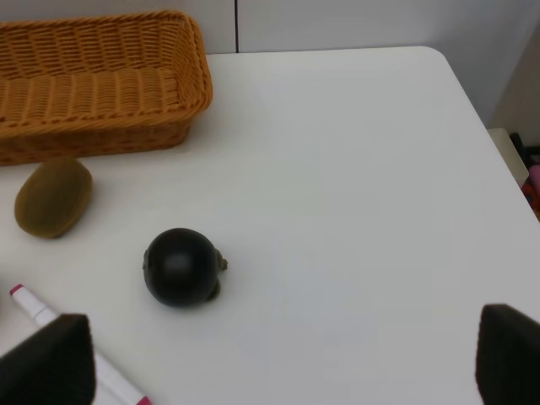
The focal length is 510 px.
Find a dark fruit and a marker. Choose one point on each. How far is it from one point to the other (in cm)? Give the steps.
Dark fruit: pixel (182, 265), depth ≈ 38.6 cm
Marker: pixel (35, 307), depth ≈ 40.7 cm
Difference across the image ≈ 12.5 cm
Depth difference = 40.7 - 38.6 = 2.1 cm
Straight-line distance = √(difference across the image² + depth difference²) = √(12.5² + 2.1²) = 12.7 cm
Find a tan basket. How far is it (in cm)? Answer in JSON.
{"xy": [116, 83], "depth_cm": 60.4}
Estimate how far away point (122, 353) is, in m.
0.396
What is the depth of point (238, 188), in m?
0.512
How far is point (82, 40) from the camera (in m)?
0.595
